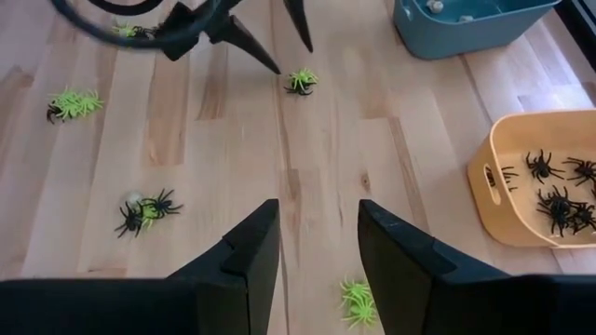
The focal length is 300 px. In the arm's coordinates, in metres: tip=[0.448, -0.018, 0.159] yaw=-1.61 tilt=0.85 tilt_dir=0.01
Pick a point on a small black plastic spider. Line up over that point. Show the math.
Small black plastic spider: pixel (538, 167)
Spot straight below the gripper: (318, 277)
Gap right in the picture ≈ 0.206 m
Gap up in the picture ≈ 0.094 m
Picture right, in the arm's axes = (cos(yaw), sin(yaw)) = (cos(-1.61), sin(-1.61)) = (-0.039, -0.999)
Picture up, in the arm's axes = (-sin(yaw), cos(yaw)) = (0.999, -0.039)
Move = gap right × picture right + gap up × picture up = 0.206 × (-0.039, -0.999) + 0.094 × (0.999, -0.039) = (0.086, -0.209) m
New position = tip + move = (0.448, -0.018) + (0.086, -0.209) = (0.534, -0.227) m
Length of the move = √(0.086² + (-0.209)²) = 0.226 m
Lined up before moving (within 0.02 m)? 0.226 ≥ 0.02, so no
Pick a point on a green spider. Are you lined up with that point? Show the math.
Green spider: pixel (303, 78)
Spot straight below the gripper: (318, 277)
Gap right in the picture ≈ -0.011 m
Gap up in the picture ≈ 0.199 m
Picture right, in the arm's axes = (cos(yaw), sin(yaw)) = (cos(-1.61), sin(-1.61)) = (-0.039, -0.999)
Picture up, in the arm's axes = (-sin(yaw), cos(yaw)) = (0.999, -0.039)
Move = gap right × picture right + gap up × picture up = -0.011 × (-0.039, -0.999) + 0.199 × (0.999, -0.039) = (0.199, 0.003) m
New position = tip + move = (0.448, -0.018) + (0.199, 0.003) = (0.647, -0.015) m
Length of the move = √(0.199² + 0.003²) = 0.199 m
Lined up (within 0.02 m)? 0.199 ≥ 0.02, so no
